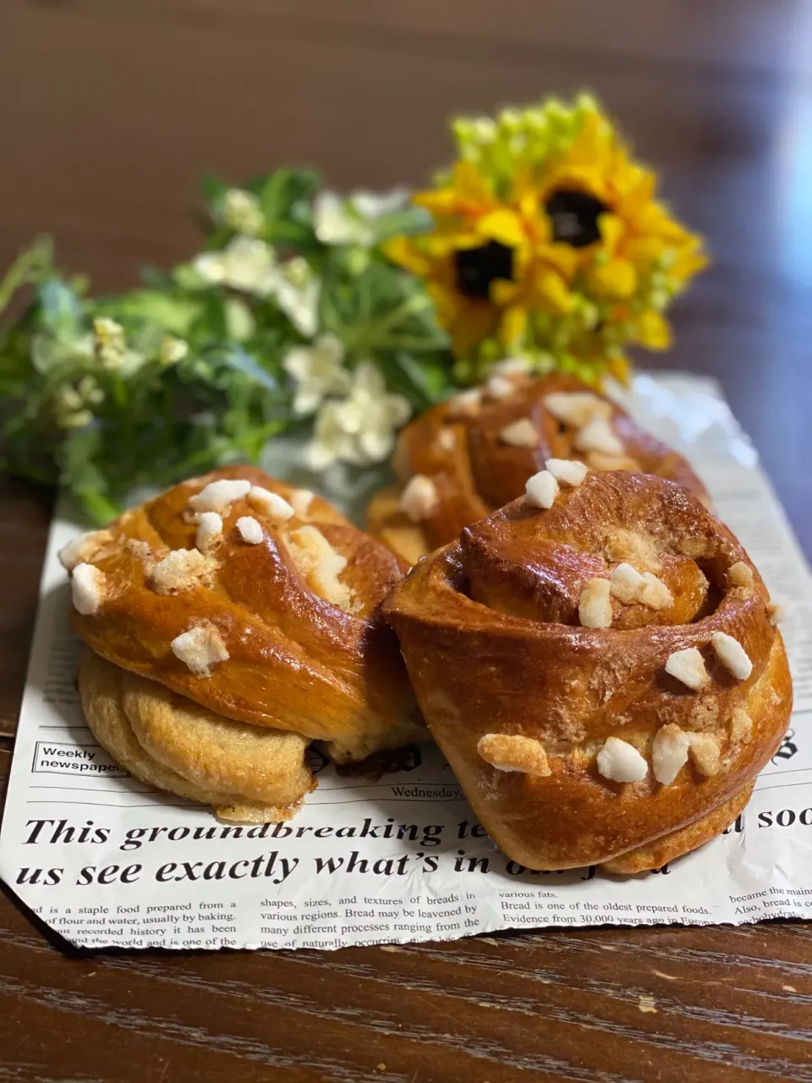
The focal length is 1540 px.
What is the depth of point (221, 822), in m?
0.391
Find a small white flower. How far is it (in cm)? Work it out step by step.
Position in the image: (359, 422)
Opposite edges: (314, 469), (387, 393)
Size in the image = √((387 − 314)² + (469 − 393)²) = 105 px
True size ≈ 3.4 cm
Distance from the camera = focal length × true size ÷ size in the image = 1540 × 3.4 ÷ 105 = 49.9 cm
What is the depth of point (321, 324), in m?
0.504
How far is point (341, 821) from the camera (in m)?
0.393
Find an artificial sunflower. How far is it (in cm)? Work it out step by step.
Position in the image: (549, 244)
Opposite edges: (452, 169), (670, 338)
Size in the image = √((670 − 452)² + (338 − 169)²) = 276 px
True size ≈ 8.8 cm
Distance from the camera = focal length × true size ÷ size in the image = 1540 × 8.8 ÷ 276 = 49.1 cm
